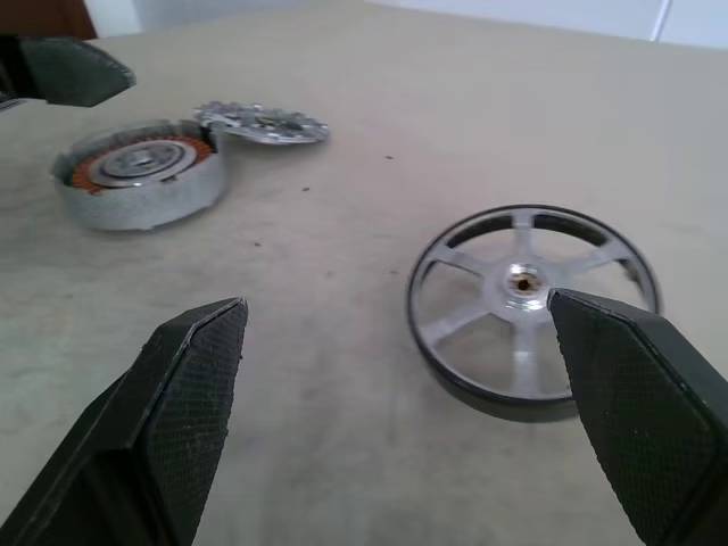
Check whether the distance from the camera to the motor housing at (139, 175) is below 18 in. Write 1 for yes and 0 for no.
1
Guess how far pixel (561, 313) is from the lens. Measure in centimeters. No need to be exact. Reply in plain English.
The distance between the lens and pixel (561, 313) is 10 cm.
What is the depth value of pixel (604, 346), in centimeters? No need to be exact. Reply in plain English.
From where the picture was taken, pixel (604, 346) is about 8 cm away.
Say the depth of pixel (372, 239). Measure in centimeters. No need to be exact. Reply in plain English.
Looking through the camera, pixel (372, 239) is about 22 cm away.
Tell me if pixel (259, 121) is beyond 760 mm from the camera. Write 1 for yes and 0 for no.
0
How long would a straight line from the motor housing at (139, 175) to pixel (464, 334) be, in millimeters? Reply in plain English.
The distance separating the motor housing at (139, 175) and pixel (464, 334) is roughly 199 mm.
